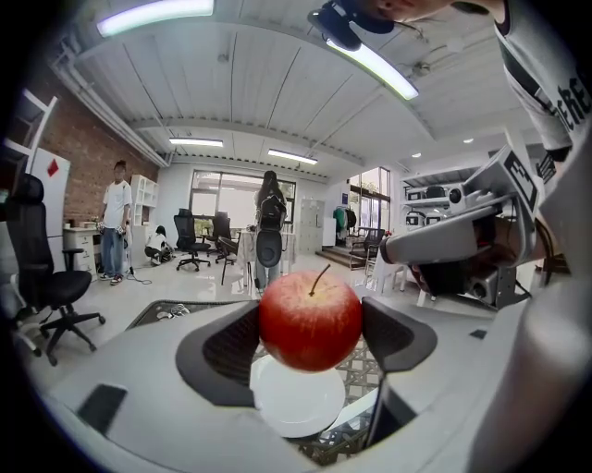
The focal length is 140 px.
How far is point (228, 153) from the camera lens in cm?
307.0

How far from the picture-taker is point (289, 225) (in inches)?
179.33

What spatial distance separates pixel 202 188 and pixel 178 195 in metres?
0.691

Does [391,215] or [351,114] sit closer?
[351,114]

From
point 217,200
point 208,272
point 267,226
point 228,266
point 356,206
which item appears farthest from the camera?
point 356,206

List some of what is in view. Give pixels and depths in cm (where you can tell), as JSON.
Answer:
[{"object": "plate", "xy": [298, 402]}, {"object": "apple", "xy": [309, 320], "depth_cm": 7.7}]

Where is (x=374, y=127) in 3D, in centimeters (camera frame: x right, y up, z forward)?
(119.7, 189.0, 195.5)

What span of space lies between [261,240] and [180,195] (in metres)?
3.339

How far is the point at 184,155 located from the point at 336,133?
3894 mm

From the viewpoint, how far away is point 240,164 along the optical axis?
11.497ft

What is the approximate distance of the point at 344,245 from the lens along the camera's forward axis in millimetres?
4880

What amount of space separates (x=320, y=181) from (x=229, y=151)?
3.005 metres

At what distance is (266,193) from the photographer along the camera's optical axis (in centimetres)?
158.4

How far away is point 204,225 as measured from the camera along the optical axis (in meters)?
3.495

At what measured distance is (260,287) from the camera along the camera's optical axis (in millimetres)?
1633

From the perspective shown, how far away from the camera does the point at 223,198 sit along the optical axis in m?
3.676

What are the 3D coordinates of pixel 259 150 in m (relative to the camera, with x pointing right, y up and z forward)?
(-1.122, 2.076, 3.003)

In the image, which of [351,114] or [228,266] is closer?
[351,114]
